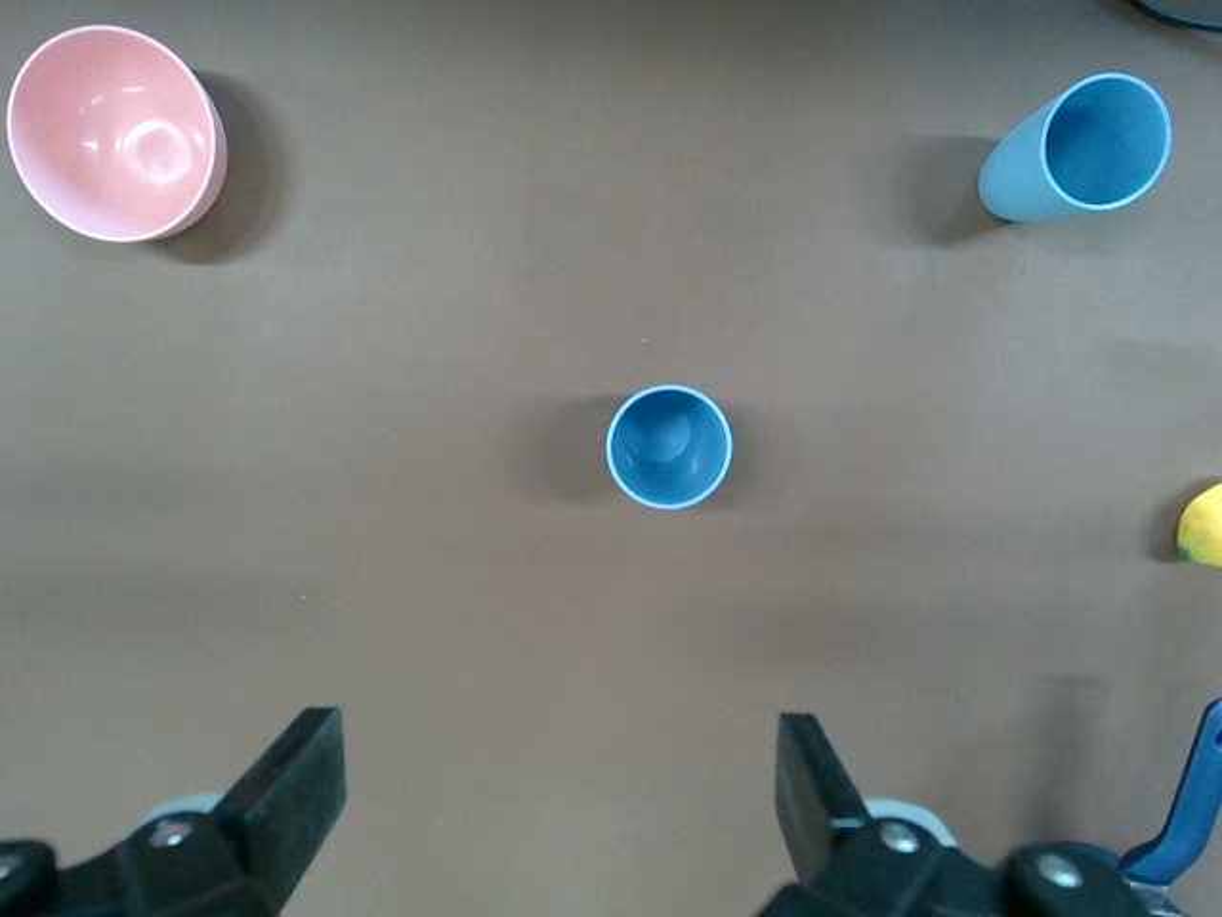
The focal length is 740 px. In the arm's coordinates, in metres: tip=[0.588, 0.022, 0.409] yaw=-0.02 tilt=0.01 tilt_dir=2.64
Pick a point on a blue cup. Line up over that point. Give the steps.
Blue cup: at (669, 438)
Where the gripper would land: (599, 478)
Gap right in the picture ~ 0.053 m
Gap up in the picture ~ 0.031 m
Picture right, in the arm's axes = (cos(yaw), sin(yaw)) = (cos(-0.02), sin(-0.02)) = (1.000, -0.020)
Picture up, in the arm's axes = (-sin(yaw), cos(yaw)) = (0.020, 1.000)
Move = gap right * picture right + gap up * picture up = 0.053 * (1.000, -0.020) + 0.031 * (0.020, 1.000) = (0.054, 0.030) m
Goal = tip + move = (0.588, 0.022) + (0.054, 0.030) = (0.642, 0.052) m
Distance to move = sqrt(0.054**2 + 0.030**2) = 0.062 m
Lined up already (within 0.02 m)? 0.062 >= 0.02, so no
